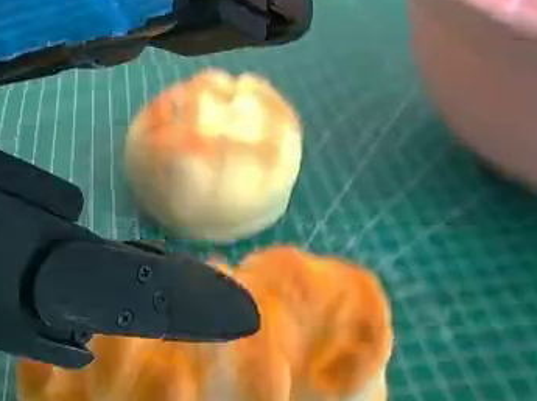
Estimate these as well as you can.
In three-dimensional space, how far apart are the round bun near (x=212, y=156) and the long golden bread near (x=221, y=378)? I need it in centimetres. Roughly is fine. 9
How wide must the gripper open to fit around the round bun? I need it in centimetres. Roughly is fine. 7
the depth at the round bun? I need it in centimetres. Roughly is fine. 23
